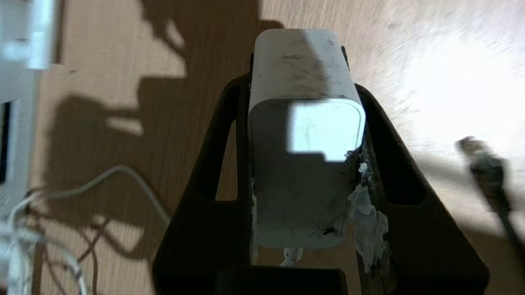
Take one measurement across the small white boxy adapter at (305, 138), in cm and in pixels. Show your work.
Actual size ≈ 2.9 cm
Endpoints: (249, 138), (362, 138)
Size in pixels = 362 - 249 = 113 px
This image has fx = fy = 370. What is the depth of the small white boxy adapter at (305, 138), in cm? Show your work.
Distance from the camera = focal length × actual size / size in pixels = 370 × 2.9 / 113 = 9.5 cm
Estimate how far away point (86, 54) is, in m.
0.23
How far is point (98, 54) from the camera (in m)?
0.23
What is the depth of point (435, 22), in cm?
19.5
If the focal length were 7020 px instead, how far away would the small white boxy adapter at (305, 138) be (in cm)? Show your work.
Distance from the camera = focal length × actual size / size in pixels = 7020 × 2.9 / 113 = 180.2 cm
